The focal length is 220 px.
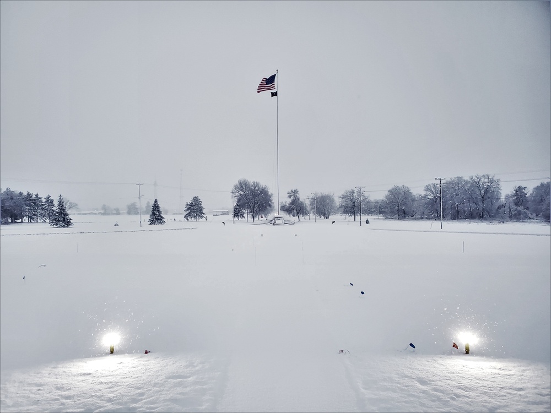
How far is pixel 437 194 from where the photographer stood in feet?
60.0

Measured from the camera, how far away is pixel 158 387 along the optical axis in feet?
11.2

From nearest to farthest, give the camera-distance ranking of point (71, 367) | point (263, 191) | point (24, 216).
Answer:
1. point (71, 367)
2. point (24, 216)
3. point (263, 191)

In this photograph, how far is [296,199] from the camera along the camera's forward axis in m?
49.8

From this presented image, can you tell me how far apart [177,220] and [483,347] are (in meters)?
30.3

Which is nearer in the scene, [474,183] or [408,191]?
[474,183]

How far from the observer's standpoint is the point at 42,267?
6973mm

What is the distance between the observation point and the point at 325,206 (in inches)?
2000

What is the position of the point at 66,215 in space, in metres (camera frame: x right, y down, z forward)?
(-8.64, 0.35, 9.12)

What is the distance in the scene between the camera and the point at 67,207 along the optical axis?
29.3 feet

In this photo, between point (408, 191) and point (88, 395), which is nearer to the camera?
point (88, 395)

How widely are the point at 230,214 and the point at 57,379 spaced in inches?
1255

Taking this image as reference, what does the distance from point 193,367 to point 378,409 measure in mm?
3000

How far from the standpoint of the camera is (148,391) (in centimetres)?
330

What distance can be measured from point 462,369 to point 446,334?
1367 mm

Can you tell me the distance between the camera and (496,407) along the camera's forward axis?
10.1 feet

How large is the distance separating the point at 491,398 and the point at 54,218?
13373mm

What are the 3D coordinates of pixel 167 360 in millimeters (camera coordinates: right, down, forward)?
(-2027, 2893, 4121)

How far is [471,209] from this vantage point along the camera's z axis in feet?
42.7

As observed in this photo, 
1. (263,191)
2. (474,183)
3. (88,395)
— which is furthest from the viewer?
(263,191)

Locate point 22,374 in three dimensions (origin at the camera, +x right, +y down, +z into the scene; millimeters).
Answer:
(-3975, 2643, 3457)

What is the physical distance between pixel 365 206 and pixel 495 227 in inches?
1387

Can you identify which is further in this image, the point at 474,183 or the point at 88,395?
the point at 474,183
